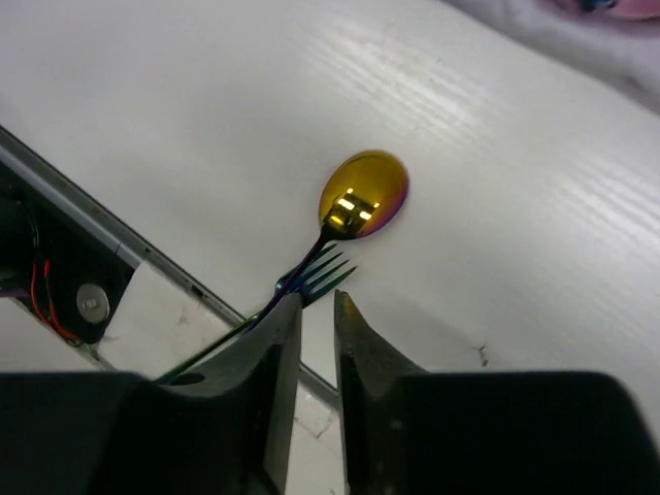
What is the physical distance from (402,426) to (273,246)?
22.0 cm

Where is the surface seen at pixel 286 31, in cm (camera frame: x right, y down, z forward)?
(-2.6, -12.3, 22.6)

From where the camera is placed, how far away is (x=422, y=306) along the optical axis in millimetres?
225

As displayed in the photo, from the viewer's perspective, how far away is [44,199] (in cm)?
29.0

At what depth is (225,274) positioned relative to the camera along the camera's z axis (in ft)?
0.85

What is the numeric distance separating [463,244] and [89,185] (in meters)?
0.25

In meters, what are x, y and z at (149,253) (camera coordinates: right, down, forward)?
(-0.125, 0.002, 0.276)

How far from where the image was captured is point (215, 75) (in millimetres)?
243

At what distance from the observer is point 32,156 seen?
297 millimetres

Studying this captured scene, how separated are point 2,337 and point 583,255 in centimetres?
42.4

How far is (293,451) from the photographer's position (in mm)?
259

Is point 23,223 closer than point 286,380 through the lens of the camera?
No

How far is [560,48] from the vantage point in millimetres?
183

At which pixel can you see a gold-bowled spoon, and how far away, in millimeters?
[362, 204], 216 millimeters

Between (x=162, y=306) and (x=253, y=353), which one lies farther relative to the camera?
(x=162, y=306)

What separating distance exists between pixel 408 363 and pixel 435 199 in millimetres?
144

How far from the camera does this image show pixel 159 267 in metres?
0.28

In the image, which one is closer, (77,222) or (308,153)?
(308,153)

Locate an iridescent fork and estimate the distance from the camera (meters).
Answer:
(327, 274), 0.237 meters
